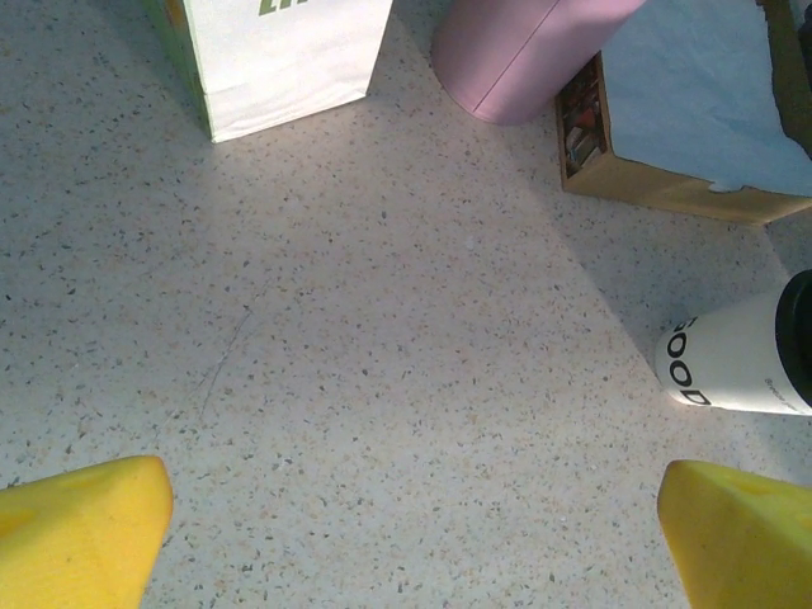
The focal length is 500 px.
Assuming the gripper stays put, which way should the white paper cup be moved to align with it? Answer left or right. left
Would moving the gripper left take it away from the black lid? Yep
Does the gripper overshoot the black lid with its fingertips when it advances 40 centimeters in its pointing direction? Yep
